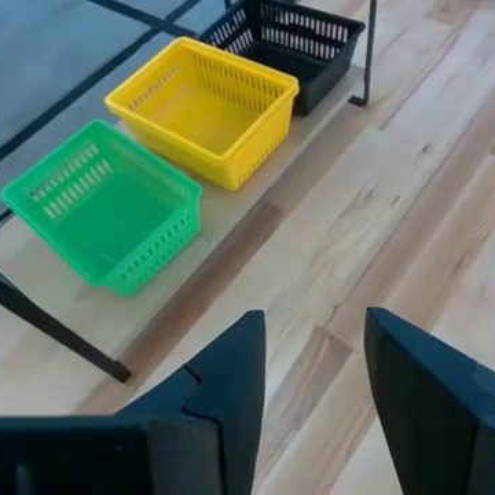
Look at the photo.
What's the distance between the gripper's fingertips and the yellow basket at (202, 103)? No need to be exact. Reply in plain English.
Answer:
The distance separating the yellow basket from the fingertips is 42 centimeters.
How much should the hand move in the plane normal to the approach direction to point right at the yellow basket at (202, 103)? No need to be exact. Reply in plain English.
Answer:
The sideways and vertical offset from the gripper's axis to the yellow basket at (202, 103) is 9 centimeters to the left and 4 centimeters up.
